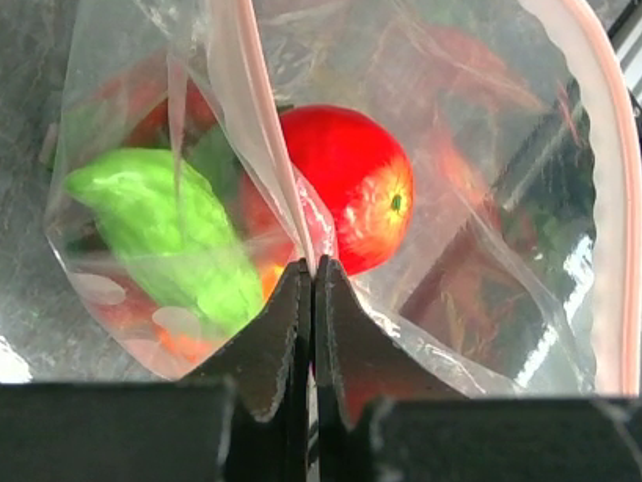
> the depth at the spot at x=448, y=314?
Around 50.3 cm
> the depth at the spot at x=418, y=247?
Around 48.5 cm
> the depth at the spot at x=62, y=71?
Around 36.4 cm
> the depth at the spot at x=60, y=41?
Around 36.2 cm
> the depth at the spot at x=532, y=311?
Around 53.9 cm
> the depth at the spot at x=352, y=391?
Around 7.7 cm
